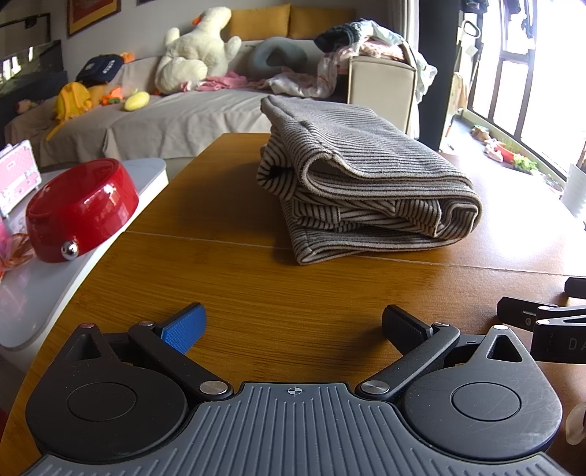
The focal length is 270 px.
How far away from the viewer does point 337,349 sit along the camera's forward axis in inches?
5.43

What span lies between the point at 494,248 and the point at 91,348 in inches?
11.41

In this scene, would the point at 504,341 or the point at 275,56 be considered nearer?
the point at 504,341

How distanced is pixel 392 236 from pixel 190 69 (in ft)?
5.00

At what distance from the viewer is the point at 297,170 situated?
14.6cm

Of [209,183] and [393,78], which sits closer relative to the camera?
[209,183]

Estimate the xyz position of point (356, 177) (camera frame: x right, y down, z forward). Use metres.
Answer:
(0.037, -0.038, 0.154)

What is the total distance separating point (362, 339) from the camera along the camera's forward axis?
0.467 ft

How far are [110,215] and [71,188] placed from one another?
10.6 cm

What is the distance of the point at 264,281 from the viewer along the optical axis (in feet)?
0.57

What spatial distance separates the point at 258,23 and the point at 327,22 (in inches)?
16.14

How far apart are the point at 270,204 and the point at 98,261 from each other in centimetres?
16.0

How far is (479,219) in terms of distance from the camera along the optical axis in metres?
0.19

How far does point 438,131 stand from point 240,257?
157.2cm

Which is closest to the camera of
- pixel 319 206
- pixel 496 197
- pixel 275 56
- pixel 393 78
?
pixel 319 206

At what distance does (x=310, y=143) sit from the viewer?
0.478ft

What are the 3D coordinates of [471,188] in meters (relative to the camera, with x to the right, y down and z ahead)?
(0.141, -0.043, 0.181)

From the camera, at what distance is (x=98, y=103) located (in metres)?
1.32

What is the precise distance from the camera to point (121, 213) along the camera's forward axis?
0.40 m

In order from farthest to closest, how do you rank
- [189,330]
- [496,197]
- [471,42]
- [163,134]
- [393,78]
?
[471,42], [163,134], [393,78], [496,197], [189,330]

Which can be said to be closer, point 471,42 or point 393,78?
point 393,78

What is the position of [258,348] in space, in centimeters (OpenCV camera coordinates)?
(-1.9, 5.7, 13.8)

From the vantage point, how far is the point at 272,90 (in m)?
1.03
